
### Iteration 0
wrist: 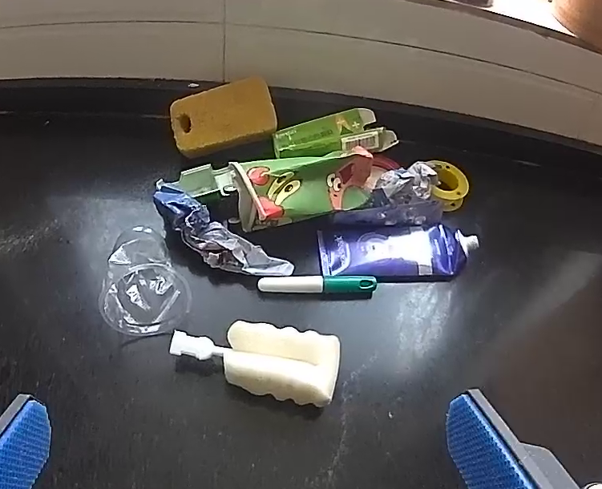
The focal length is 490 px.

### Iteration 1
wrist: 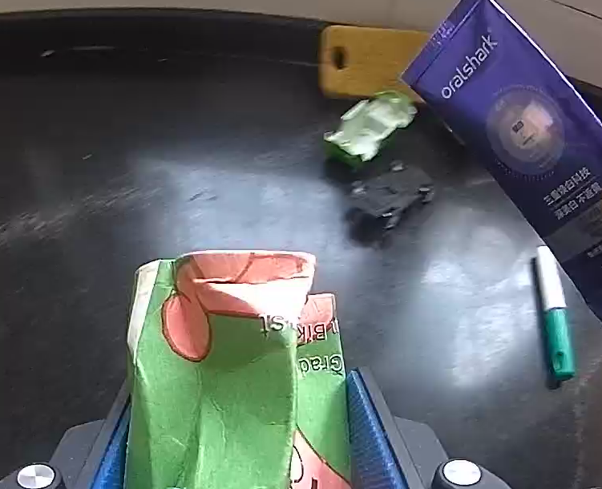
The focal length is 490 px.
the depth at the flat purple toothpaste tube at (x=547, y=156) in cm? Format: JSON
{"result_cm": 16.3}

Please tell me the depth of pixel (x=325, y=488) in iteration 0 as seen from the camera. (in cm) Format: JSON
{"result_cm": 31.5}

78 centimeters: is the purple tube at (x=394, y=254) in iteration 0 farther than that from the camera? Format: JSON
{"result": false}

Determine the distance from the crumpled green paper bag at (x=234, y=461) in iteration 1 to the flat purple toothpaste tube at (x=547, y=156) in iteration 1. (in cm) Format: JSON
{"result_cm": 15.1}

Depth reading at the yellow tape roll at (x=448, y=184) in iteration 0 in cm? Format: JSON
{"result_cm": 50.7}

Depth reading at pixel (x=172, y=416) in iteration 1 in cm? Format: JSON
{"result_cm": 7.9}

